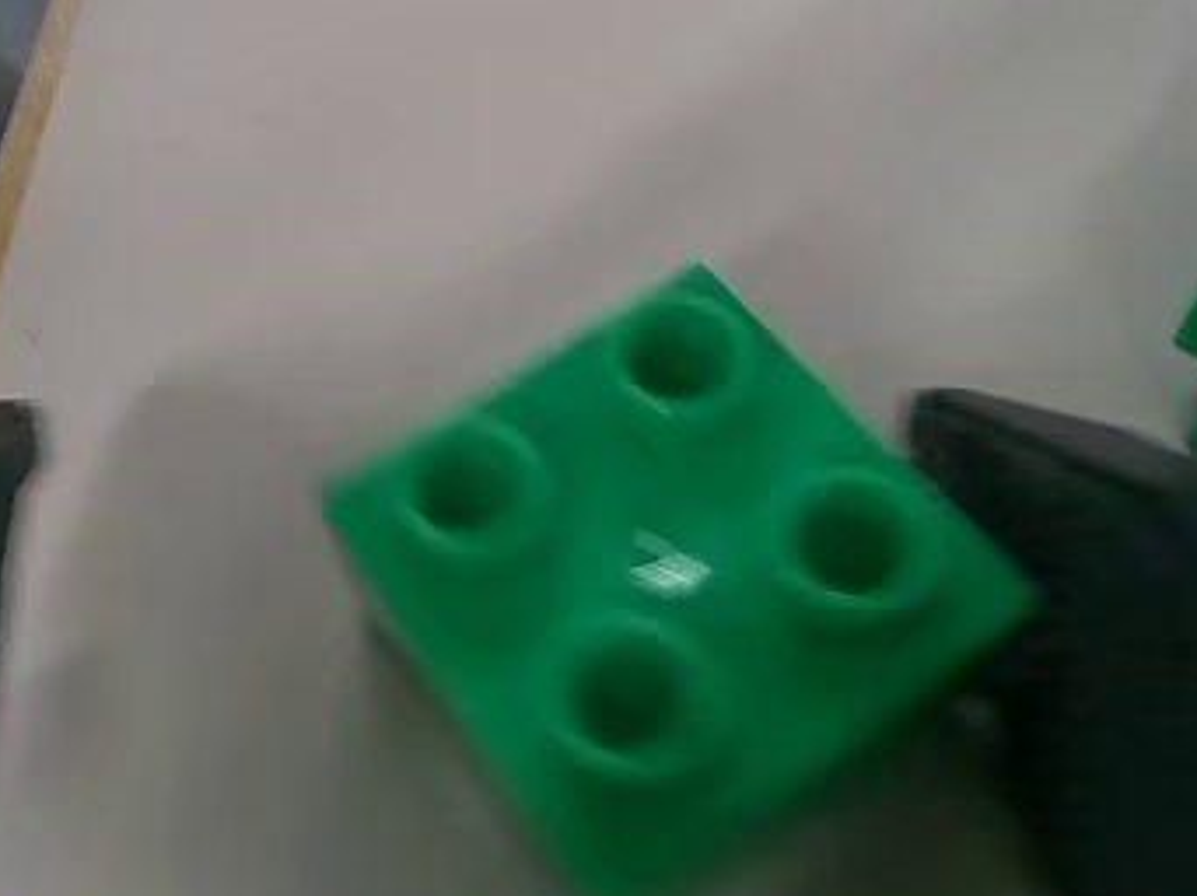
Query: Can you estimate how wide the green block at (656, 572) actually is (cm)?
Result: 3.0 cm
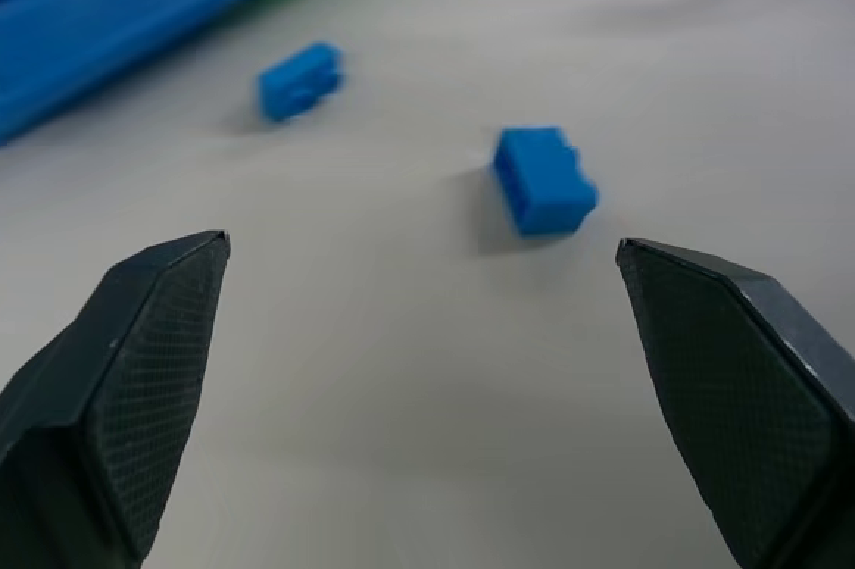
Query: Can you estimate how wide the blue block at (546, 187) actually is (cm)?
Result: 2.2 cm
